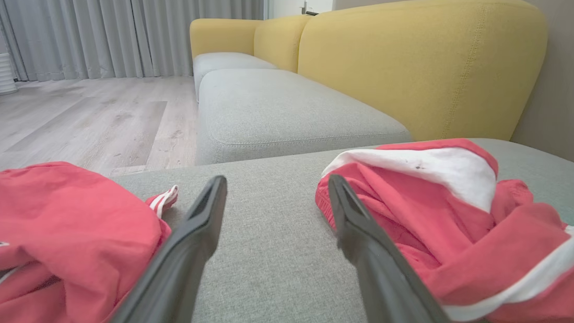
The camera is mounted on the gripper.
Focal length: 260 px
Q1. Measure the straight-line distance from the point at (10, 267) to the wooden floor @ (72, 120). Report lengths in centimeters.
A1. 197.0cm

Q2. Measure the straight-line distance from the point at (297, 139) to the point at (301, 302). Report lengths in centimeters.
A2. 43.6cm

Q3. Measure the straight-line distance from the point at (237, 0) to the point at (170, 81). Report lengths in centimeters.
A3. 136.2cm

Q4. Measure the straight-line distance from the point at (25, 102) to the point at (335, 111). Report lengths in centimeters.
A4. 266.9cm

